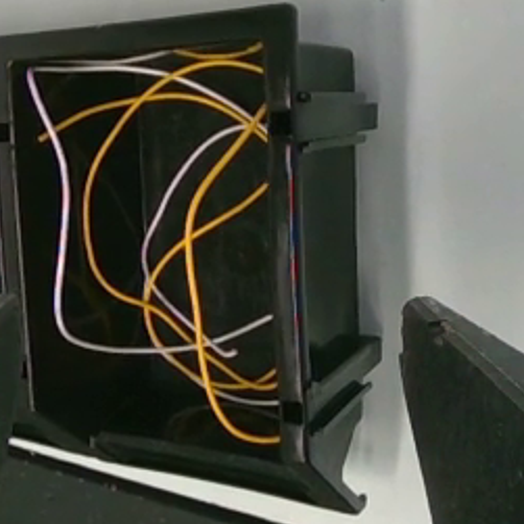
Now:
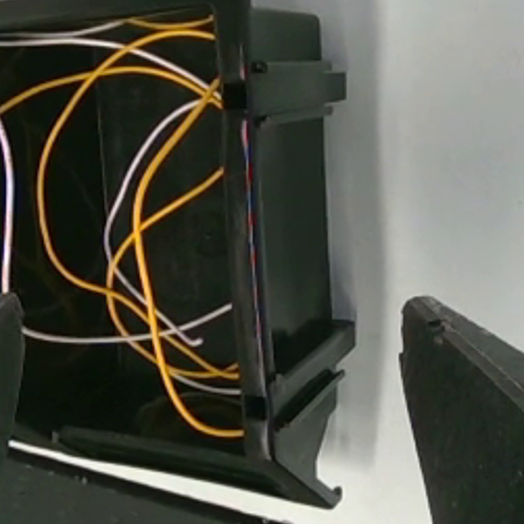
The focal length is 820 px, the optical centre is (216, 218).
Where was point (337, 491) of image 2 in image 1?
[362, 498]
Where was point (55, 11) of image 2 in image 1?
[112, 41]
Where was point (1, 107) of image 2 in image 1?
[56, 128]
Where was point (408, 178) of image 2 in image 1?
[434, 203]
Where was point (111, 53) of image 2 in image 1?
[156, 80]
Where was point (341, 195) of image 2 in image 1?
[370, 218]
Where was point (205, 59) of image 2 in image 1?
[247, 88]
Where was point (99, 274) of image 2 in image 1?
[136, 288]
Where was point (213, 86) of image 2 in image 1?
[258, 114]
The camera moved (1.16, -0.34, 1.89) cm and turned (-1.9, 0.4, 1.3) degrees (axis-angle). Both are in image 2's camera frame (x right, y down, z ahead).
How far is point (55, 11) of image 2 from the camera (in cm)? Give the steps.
In image 1: (112, 41)
Lens distortion: small
Corrected for the turn = (112, 41) rotated by (1.9, -0.4, -1.3) degrees = (101, 15)
Shift in x = 101 - 55 = 46 px
Pixels from centre = 101 - 216 = -115 px
Depth = (focal length · move right - pixels from centre · move ahead) / shift = (820 · 1.16 - (-115) · 1.89) / 46 = (951.2 - (-217.35)) / 46 = 1168.55 / 46 = 25.4 cm
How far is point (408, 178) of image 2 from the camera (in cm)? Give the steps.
In image 1: (434, 203)
Lens distortion: small
Corrected for the turn = (434, 203) rotated by (1.9, -0.4, -1.3) degrees = (427, 171)
Shift in x = 427 - 408 = 19 px
Pixels from centre = 427 - 216 = 211 px
Depth = (focal length · move right - pixels from centre · move ahead) / shift = (820 · 1.16 - 211 · 1.89) / 19 = (951.2 - 398.79) / 19 = 552.41 / 19 = 29.1 cm
